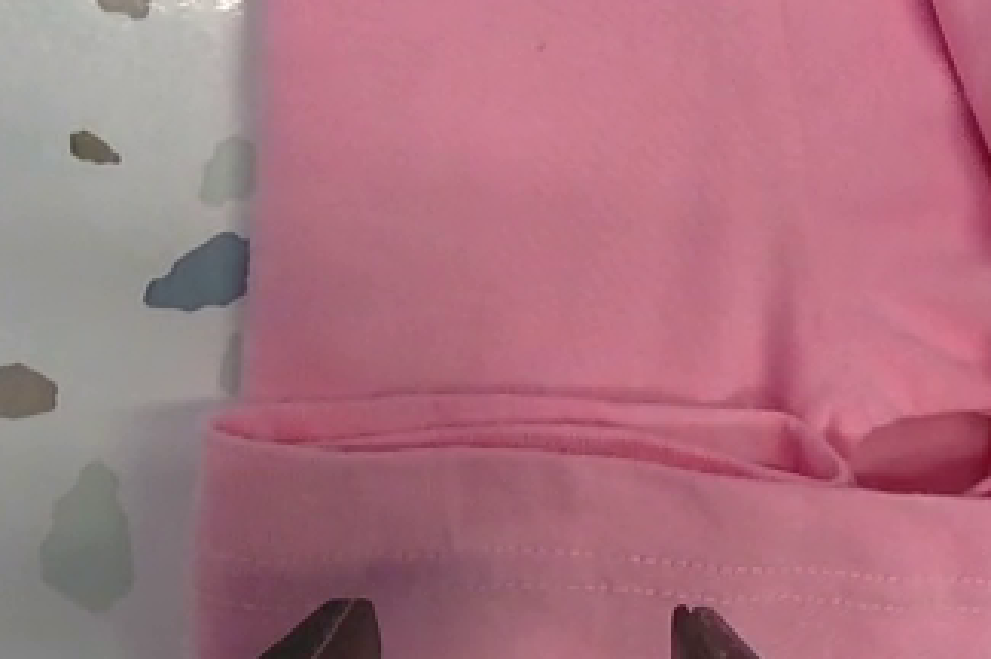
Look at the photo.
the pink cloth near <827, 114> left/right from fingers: Right by 4.8 centimetres.
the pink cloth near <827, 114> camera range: 19.6 centimetres.
